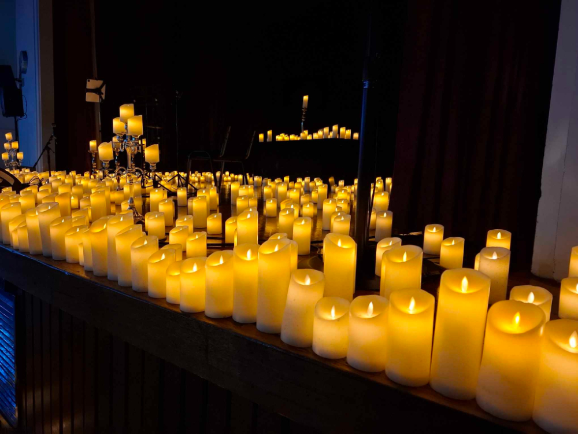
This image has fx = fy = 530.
<question>is the white pillar candle at pixel (459, 332) thinner than 3 centimetres across
Return JSON.</question>
<answer>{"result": false}</answer>
<question>Estimate the physical length of the white pillar candle at pixel (459, 332) from the picture. I need it in cm. Return JSON.</question>
<answer>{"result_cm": 17.5}</answer>
